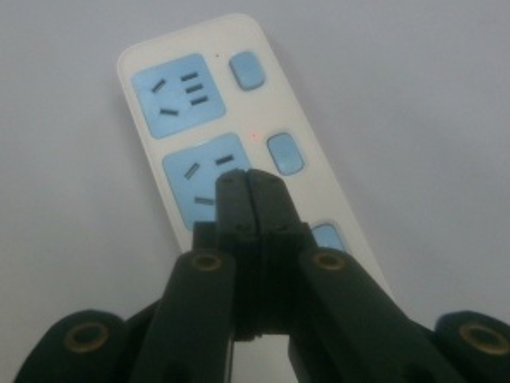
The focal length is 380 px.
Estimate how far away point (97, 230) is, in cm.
17.9
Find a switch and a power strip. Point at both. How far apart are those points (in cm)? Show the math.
Switch: pixel (285, 152), depth ≈ 16.0 cm
Power strip: pixel (211, 106), depth ≈ 16.5 cm
Offset in the image plane ≈ 3.8 cm
Depth offset = 16.5 − 16.0 = 0.5 cm
Total distance = √(offset in the image plane² + depth offset²) = √(3.8² + 0.5²) = 3.8 cm
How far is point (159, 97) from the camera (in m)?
0.17
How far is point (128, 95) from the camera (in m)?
0.17
